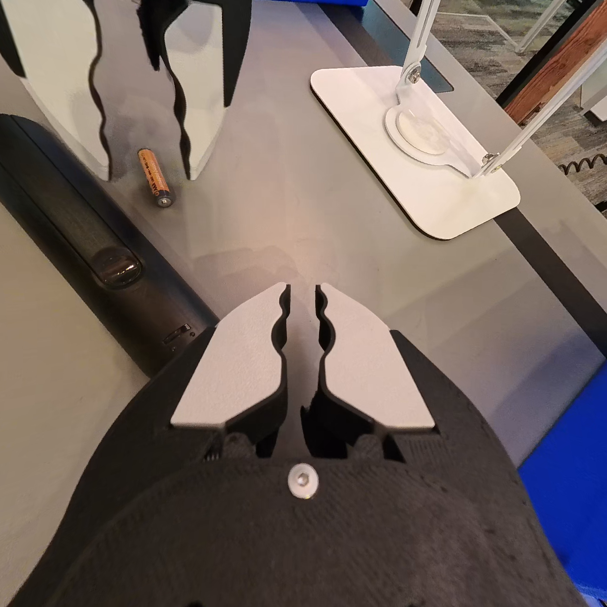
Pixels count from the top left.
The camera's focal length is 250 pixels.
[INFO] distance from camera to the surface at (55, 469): 4.4 inches
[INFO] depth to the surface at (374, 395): 2.8 inches
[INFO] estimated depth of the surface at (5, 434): 4.4 inches
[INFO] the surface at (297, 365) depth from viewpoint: 6.1 inches
